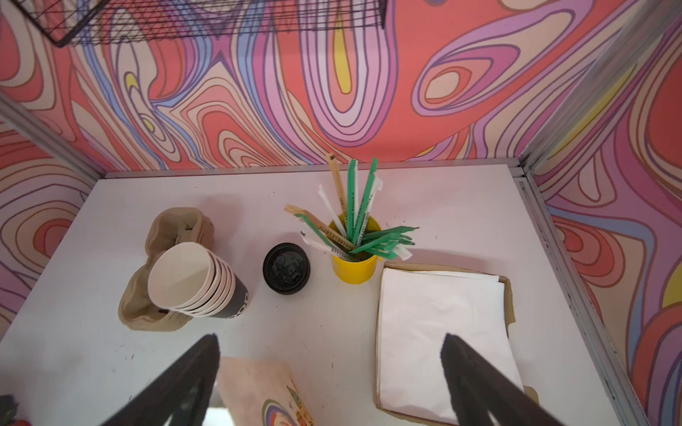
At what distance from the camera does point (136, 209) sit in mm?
628

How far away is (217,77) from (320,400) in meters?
0.597

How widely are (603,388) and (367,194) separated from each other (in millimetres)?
463

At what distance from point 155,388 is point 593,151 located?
70.1 centimetres

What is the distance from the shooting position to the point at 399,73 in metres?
0.473

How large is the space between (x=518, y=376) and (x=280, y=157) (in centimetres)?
63.9

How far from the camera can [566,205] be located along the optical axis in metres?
0.517

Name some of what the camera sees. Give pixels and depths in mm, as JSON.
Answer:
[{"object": "black lid", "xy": [286, 268], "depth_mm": 486}]

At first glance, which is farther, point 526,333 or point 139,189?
point 139,189

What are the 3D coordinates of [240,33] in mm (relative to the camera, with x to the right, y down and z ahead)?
(-159, -298, 427)

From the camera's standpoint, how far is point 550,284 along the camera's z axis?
452mm

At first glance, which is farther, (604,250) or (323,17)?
(604,250)

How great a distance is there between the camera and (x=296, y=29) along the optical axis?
42.0 centimetres

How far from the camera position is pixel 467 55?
44.1 centimetres

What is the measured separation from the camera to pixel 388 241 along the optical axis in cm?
32.8

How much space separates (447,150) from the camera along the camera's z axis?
0.616 metres

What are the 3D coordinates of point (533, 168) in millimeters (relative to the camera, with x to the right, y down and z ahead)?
(523, -104, 610)

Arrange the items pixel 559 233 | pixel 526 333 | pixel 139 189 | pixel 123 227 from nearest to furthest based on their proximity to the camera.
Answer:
1. pixel 526 333
2. pixel 559 233
3. pixel 123 227
4. pixel 139 189
